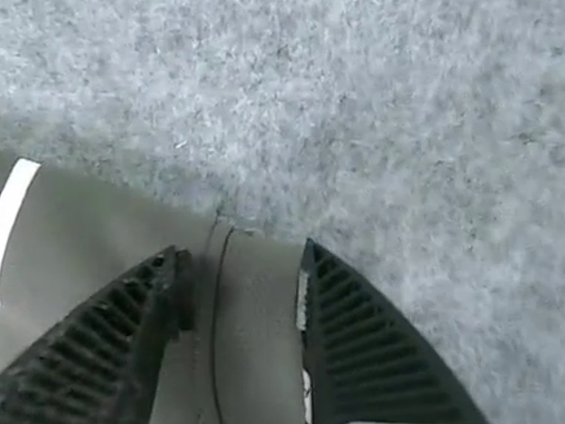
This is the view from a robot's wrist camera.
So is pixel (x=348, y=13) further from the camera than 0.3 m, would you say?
no
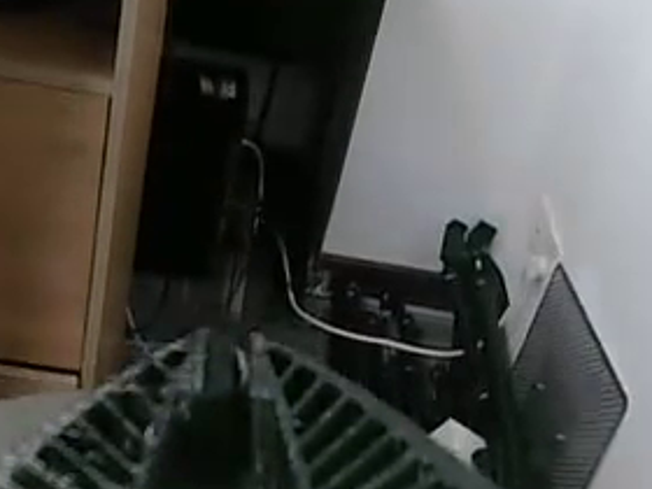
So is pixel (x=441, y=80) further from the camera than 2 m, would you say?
no
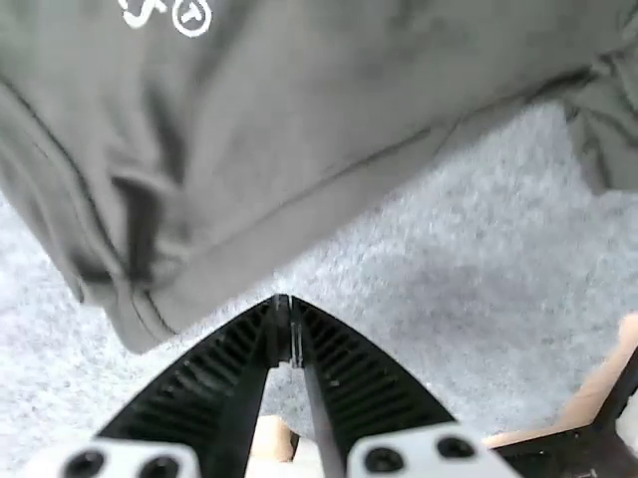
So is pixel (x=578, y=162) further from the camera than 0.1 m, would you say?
yes
